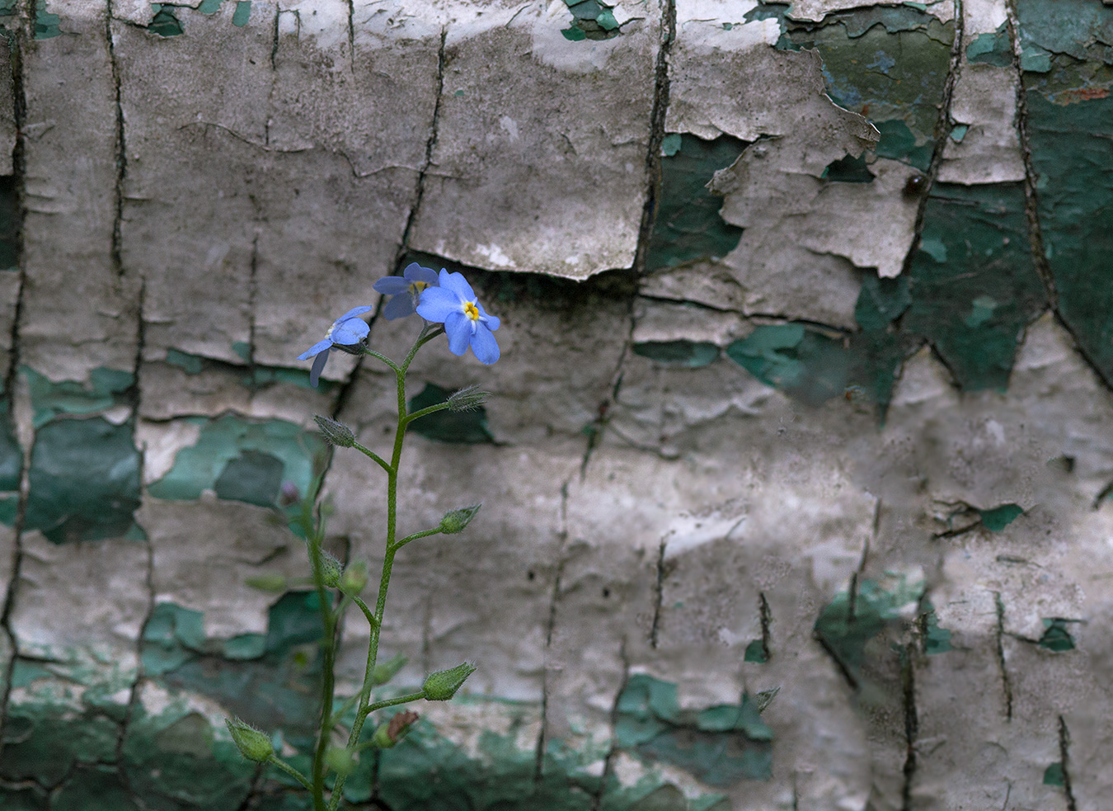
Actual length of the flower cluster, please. 1.7 centimetres
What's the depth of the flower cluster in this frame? 9.7 centimetres
